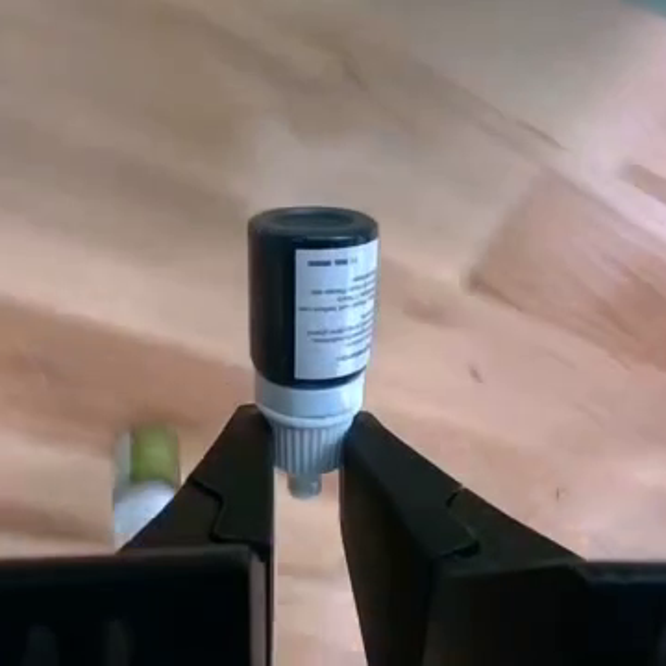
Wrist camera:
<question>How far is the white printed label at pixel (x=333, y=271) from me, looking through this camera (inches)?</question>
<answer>It's about 3.3 inches away.</answer>
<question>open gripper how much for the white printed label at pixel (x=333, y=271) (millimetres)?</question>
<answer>About 12 millimetres, judging by the image.</answer>
